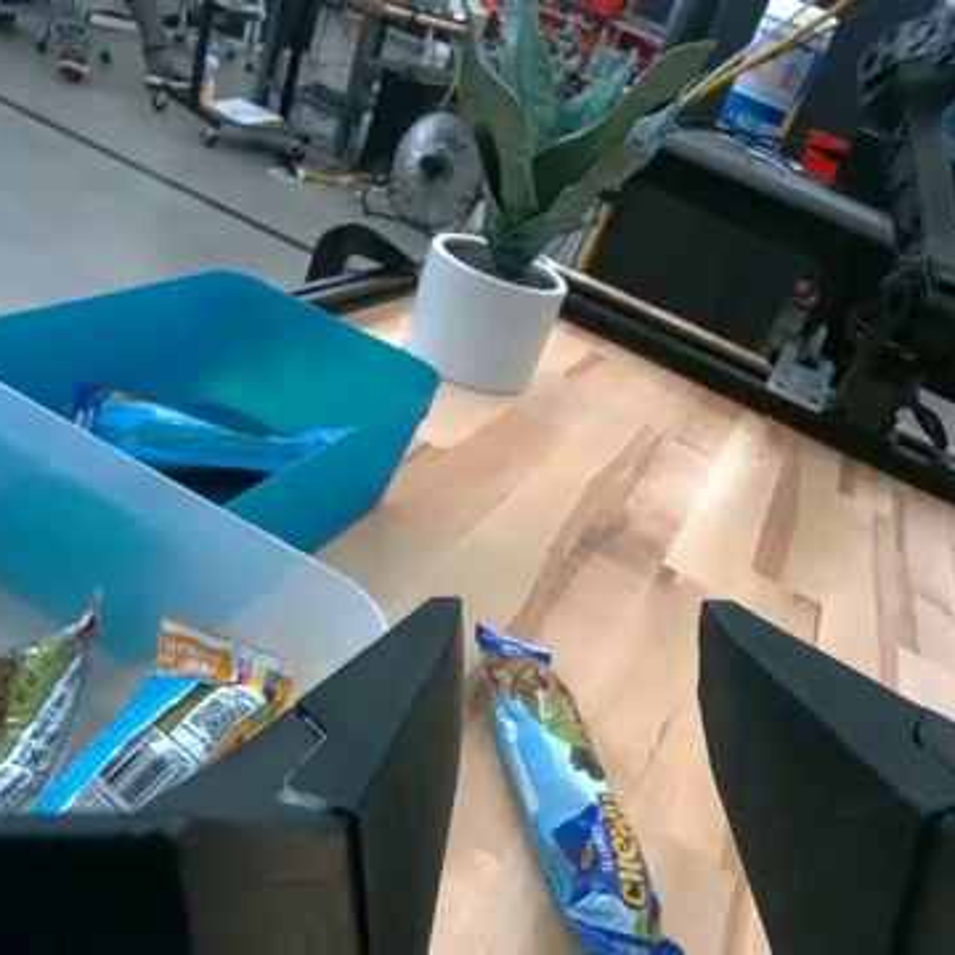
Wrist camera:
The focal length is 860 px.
- The blue bar within 92 millimetres of the fingers' ends?
[A] No [B] Yes
- A
